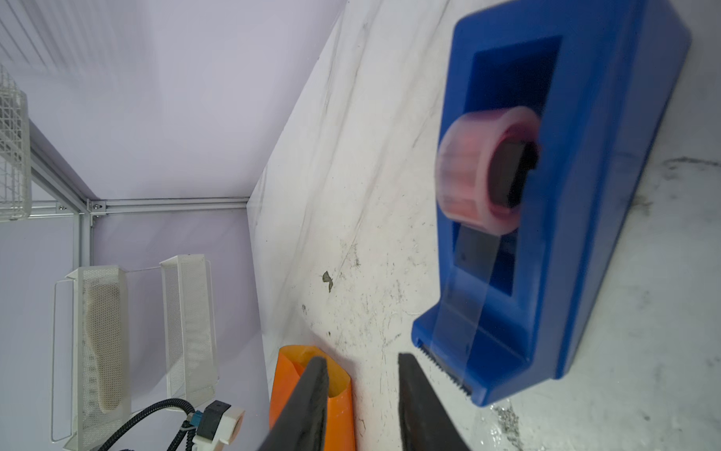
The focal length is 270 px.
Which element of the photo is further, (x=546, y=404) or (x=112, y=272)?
(x=112, y=272)

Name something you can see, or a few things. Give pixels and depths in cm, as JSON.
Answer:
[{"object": "pinkish roll", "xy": [480, 167], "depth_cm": 9.0}]

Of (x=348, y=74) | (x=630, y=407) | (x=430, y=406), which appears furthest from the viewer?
(x=348, y=74)

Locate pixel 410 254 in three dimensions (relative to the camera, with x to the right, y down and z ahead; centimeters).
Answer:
(4.4, 2.4, 23.5)

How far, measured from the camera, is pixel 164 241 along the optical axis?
0.755 meters

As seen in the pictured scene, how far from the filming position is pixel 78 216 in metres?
0.659

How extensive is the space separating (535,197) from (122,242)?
93.3 cm

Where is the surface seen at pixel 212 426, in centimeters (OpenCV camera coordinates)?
(-18.9, 23.9, 34.4)

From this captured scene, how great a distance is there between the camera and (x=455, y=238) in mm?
127

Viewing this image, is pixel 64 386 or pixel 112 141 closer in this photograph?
pixel 112 141

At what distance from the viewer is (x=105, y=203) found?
69.2 cm

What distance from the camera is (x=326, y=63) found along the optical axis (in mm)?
336

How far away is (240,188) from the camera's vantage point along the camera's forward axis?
787 mm

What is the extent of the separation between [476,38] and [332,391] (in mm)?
361

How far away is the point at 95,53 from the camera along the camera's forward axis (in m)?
0.320

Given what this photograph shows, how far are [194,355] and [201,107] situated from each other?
20.35 inches

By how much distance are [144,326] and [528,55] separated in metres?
0.902

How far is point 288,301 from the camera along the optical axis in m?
0.540
